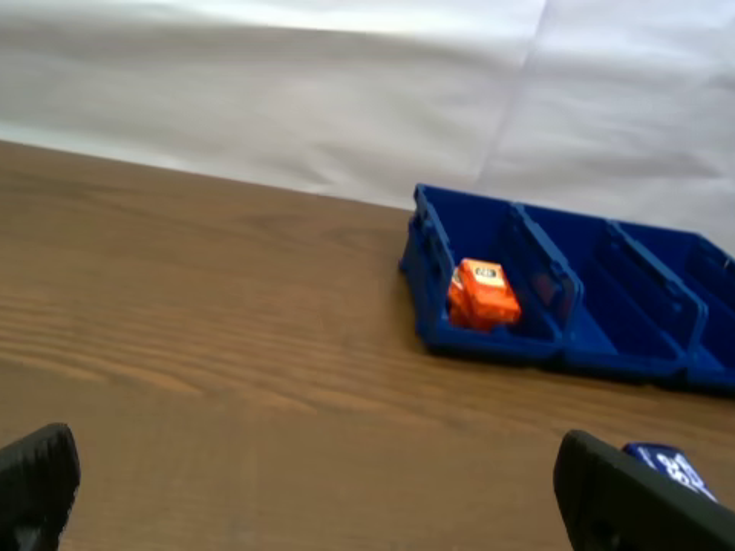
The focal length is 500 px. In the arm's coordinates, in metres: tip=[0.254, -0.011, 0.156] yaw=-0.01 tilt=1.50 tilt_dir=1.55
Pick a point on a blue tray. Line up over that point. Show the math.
Blue tray: pixel (648, 311)
Going straight down, the gripper lands: below the picture
Offset right in the picture: about 0.293 m
Offset up in the picture: about 0.294 m
Picture right, in the arm's axes = (cos(yaw), sin(yaw)) = (cos(-0.01), sin(-0.01)) = (1.000, -0.010)
Picture up, in the arm's axes = (-sin(yaw), cos(yaw)) = (0.010, 1.000)
Move = offset right * picture right + offset up * picture up = 0.293 * (1.000, -0.010) + 0.294 * (0.010, 1.000) = (0.296, 0.291) m
Goal = tip + move = (0.254, -0.011) + (0.296, 0.291) = (0.550, 0.280) m
Length of the move = sqrt(0.296^2 + 0.291^2) = 0.415 m
Lined up already (within 0.02 m)? 0.415 >= 0.02, so no
